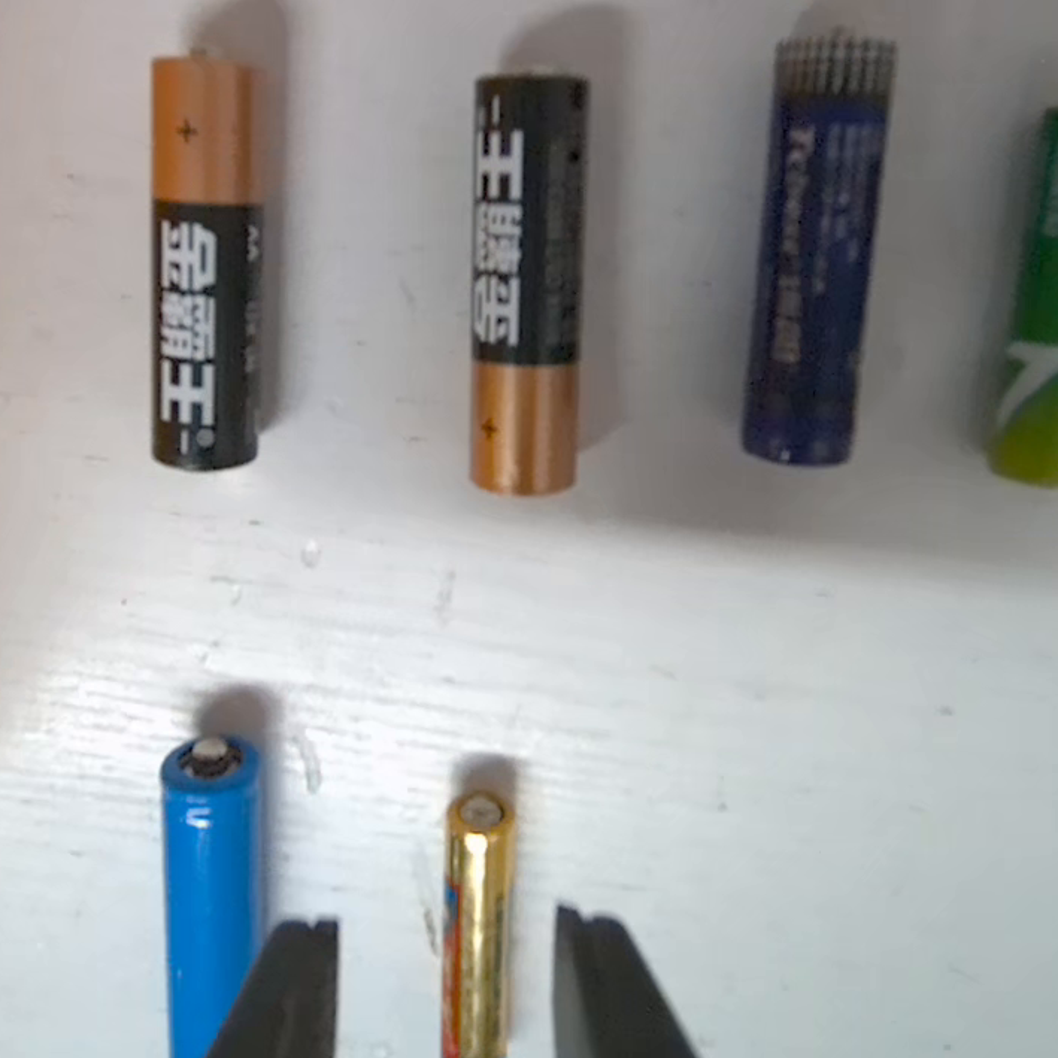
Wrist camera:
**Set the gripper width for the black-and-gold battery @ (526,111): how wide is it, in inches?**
0.5 in

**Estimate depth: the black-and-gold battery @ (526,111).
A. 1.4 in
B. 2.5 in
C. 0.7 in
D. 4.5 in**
D.

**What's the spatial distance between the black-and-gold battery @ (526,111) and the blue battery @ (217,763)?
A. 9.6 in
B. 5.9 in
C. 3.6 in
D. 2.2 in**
C.

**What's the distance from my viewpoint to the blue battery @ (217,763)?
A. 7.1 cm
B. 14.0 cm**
B.

